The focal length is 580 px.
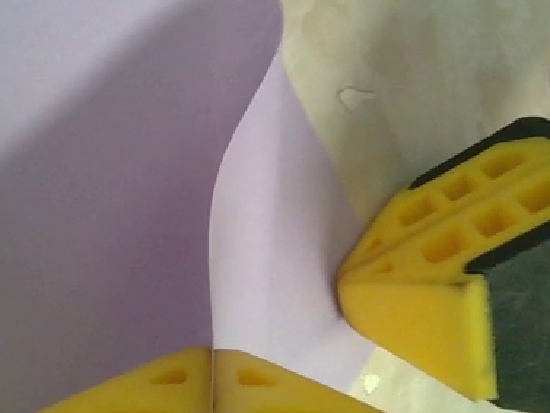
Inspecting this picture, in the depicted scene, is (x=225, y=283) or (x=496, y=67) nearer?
(x=225, y=283)

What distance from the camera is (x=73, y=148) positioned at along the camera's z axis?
0.101 metres

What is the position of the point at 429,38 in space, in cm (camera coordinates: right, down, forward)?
(5.0, -5.5, 19.1)

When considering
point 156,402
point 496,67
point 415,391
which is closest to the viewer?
point 156,402

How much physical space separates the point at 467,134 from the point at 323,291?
9.1 cm

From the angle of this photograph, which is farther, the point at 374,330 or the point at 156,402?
the point at 374,330

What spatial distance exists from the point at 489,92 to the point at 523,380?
4.79 inches

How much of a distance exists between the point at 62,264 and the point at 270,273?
0.053 metres

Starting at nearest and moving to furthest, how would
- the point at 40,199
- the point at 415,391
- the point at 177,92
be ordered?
the point at 40,199
the point at 177,92
the point at 415,391

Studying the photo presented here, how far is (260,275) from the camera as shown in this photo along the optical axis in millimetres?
135

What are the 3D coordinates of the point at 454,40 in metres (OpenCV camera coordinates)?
(0.062, -0.058, 0.203)

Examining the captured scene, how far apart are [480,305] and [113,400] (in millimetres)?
81

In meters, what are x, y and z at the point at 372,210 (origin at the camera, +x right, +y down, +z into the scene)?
(0.027, 0.001, 0.167)

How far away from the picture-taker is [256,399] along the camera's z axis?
7.5 centimetres

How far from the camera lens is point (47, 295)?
0.098m

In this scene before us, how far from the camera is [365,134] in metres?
0.165

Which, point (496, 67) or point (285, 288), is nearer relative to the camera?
point (285, 288)

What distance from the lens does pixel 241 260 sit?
13.1 cm

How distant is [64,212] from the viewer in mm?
100

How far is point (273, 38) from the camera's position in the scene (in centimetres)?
13.9

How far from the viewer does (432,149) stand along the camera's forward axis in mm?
191

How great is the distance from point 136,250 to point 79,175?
0.019 meters

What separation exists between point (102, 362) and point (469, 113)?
0.157m
